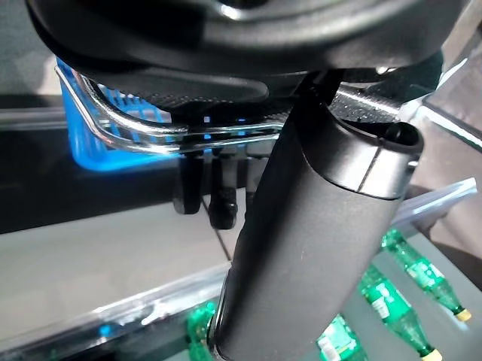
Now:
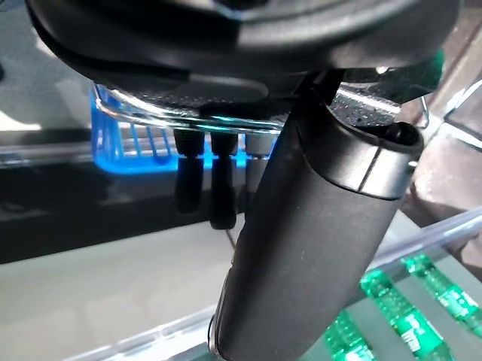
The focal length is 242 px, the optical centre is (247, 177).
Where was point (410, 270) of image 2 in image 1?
[383, 244]
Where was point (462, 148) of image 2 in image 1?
[437, 131]
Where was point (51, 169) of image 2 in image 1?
[13, 140]
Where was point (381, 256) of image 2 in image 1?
hidden
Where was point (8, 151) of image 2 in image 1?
out of view
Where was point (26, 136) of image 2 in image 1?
out of view
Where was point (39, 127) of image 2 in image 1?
out of view
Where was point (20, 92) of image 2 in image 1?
out of view
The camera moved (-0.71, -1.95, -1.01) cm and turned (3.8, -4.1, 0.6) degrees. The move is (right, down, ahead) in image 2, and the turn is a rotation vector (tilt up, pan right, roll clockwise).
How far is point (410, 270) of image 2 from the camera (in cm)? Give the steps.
Match in image 1: (383, 244)
Lens distortion: small
Without the rotation = (383, 244) rotated by (-3.8, 4.1, -0.6) degrees = (411, 264)
Shift in y = 264 - 270 = -6 px, too small to triangulate
Depth by eye: about 58.6 cm
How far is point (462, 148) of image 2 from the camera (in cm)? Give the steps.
Match in image 1: (437, 131)
Lens distortion: small
Without the rotation = (437, 131) rotated by (-3.8, 4.1, -0.6) degrees = (464, 143)
Shift in y = 143 - 148 = -5 px, too small to triangulate
Depth by eye: about 93.3 cm
